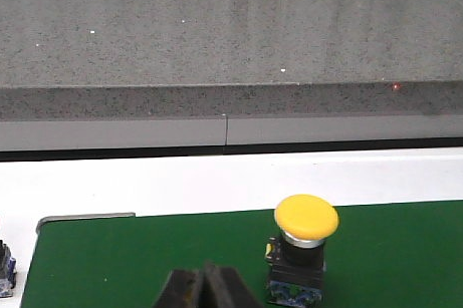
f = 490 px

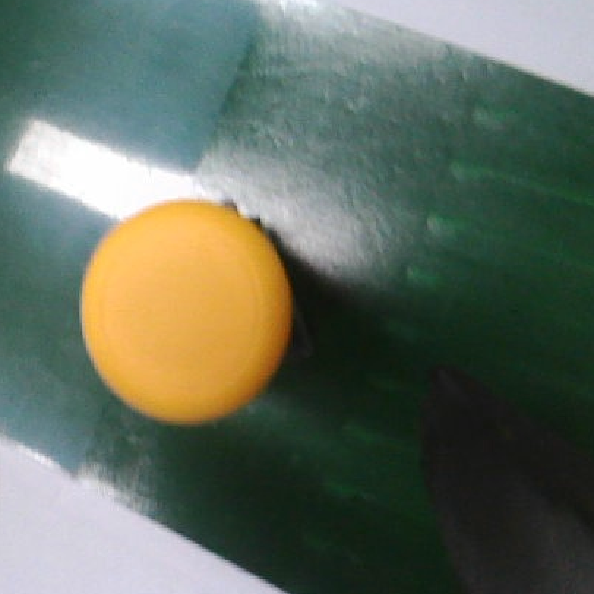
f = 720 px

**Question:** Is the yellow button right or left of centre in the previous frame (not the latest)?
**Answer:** right

